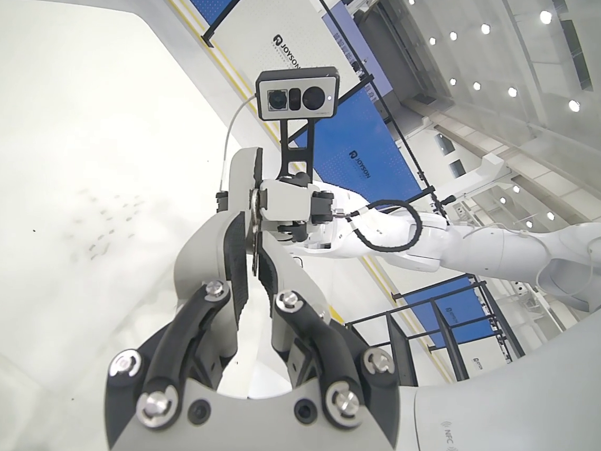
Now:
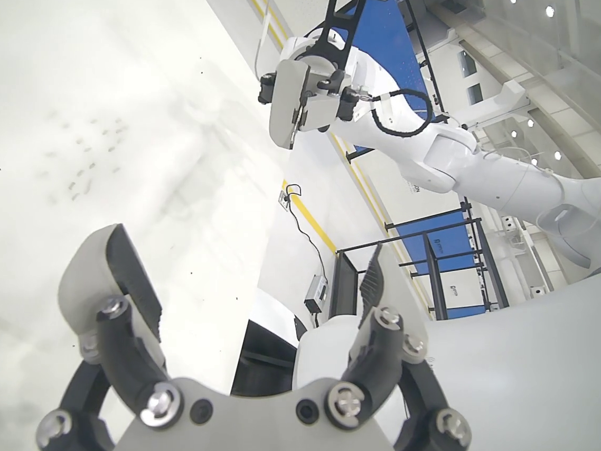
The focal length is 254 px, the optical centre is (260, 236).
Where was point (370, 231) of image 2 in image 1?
[377, 302]
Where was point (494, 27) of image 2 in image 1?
[464, 111]
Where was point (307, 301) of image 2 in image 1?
hidden
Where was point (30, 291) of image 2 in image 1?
[42, 338]
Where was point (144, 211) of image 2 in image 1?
[152, 272]
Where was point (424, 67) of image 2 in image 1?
[404, 150]
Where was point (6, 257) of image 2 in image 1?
[27, 305]
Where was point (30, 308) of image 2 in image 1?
[39, 355]
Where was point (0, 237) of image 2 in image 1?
[25, 287]
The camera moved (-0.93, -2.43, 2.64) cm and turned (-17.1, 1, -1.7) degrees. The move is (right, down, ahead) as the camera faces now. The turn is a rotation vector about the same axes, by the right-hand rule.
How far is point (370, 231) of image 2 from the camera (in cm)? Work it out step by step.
Same point in image 1: (377, 302)
Lens distortion: small
Corrected for the turn = (377, 302) rotated by (17.1, -1, 1.7) degrees = (367, 228)
Shift in x = 367 - 370 = -3 px, too small to triangulate
Depth ≈ 329.8 cm
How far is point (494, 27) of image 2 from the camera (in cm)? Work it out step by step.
Same point in image 1: (464, 111)
Lens distortion: too large to triangulate
Depth ≈ 421.3 cm
